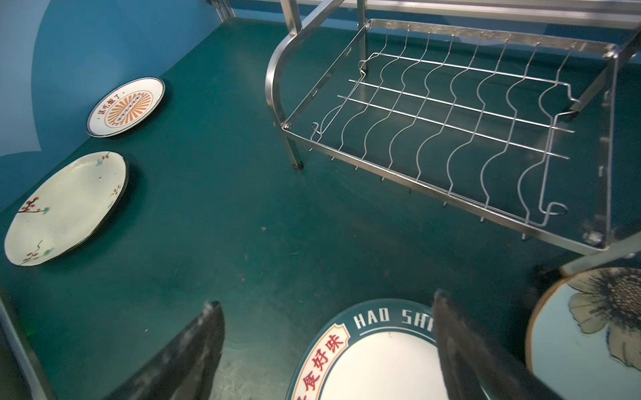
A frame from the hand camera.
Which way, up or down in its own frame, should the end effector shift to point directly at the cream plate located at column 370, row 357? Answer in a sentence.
In the tool frame, pointing straight at the cream plate located at column 370, row 357 requires the gripper to move down.
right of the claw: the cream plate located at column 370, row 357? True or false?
True
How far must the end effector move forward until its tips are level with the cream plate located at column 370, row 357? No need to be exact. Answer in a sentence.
The forward offset of the cream plate located at column 370, row 357 from the gripper's fingertips along the tool axis is 6 centimeters.
